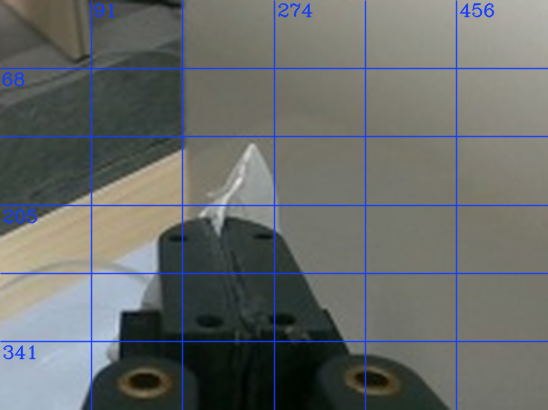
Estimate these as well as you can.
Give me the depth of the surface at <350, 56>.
15.5 centimeters

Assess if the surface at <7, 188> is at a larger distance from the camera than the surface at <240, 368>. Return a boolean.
true

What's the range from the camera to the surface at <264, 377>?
8.2 centimeters

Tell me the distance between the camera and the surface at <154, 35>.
179.8 centimeters

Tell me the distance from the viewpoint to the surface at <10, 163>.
138.0 centimeters

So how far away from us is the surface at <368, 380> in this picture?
7.5 centimeters

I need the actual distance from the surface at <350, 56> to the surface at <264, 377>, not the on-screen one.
9.3 centimeters

